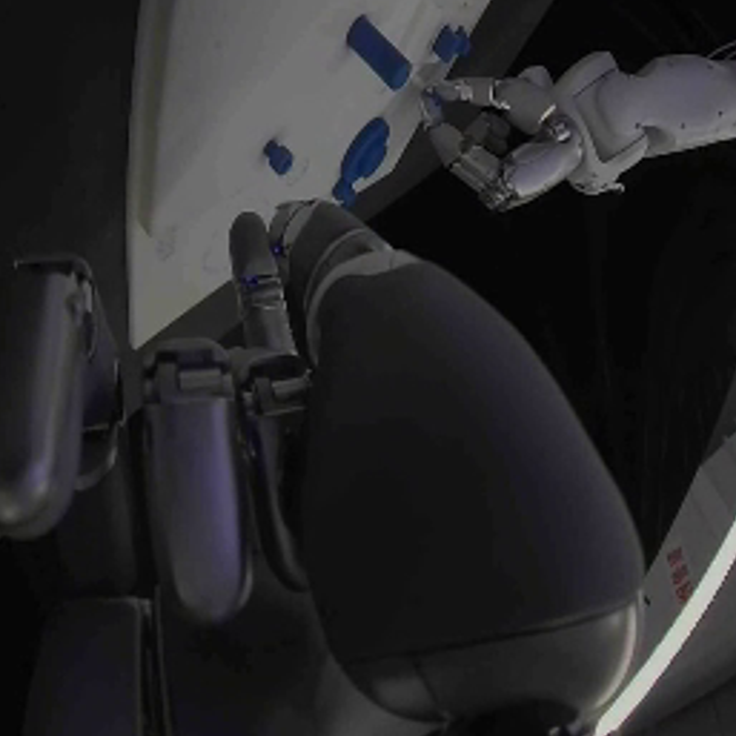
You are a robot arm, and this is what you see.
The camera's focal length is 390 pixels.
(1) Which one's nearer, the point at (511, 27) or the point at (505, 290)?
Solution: I'd say the point at (511, 27).
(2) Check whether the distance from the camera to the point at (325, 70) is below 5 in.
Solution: No.
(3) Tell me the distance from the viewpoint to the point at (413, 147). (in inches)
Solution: The camera is 20.3 in from the point at (413, 147).
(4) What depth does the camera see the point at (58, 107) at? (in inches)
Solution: Maybe 3.7 in.
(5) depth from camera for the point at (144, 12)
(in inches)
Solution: 3.7 in from the camera.
